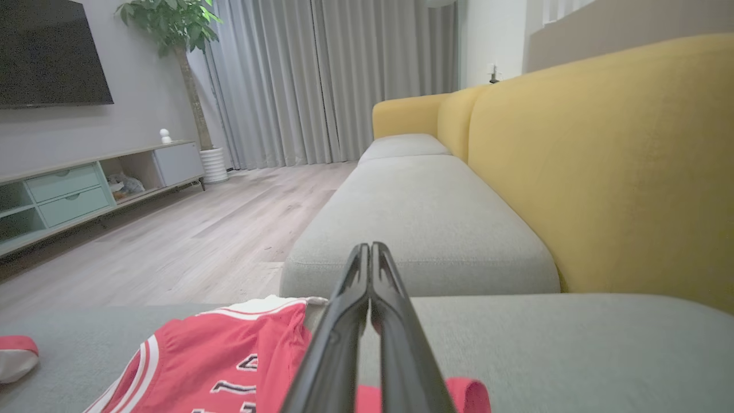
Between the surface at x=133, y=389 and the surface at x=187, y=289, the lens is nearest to the surface at x=133, y=389.
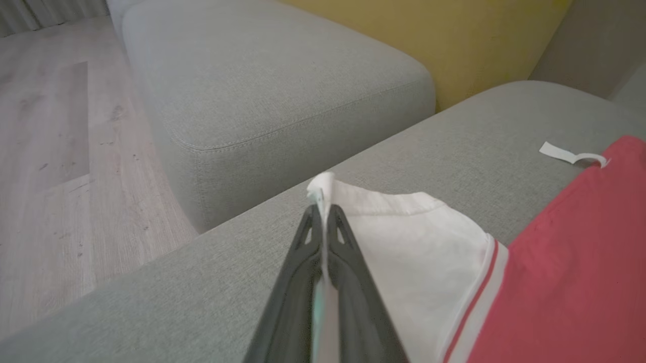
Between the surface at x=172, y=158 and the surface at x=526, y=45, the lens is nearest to the surface at x=172, y=158.
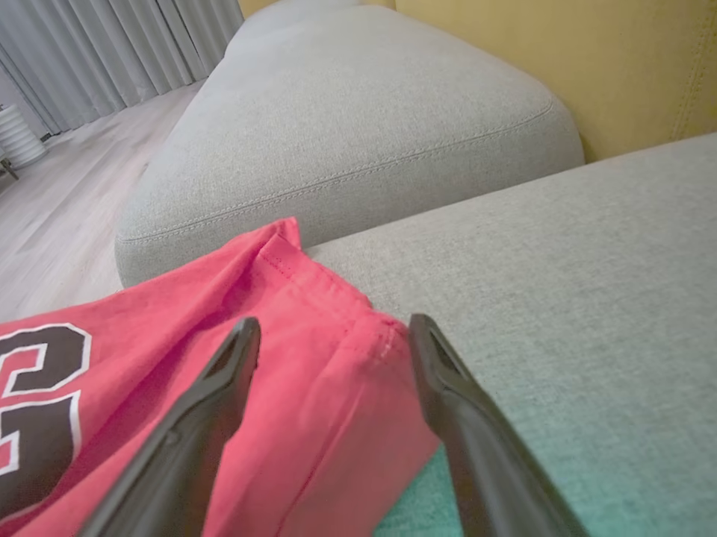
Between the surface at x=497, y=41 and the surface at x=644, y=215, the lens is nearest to the surface at x=644, y=215.
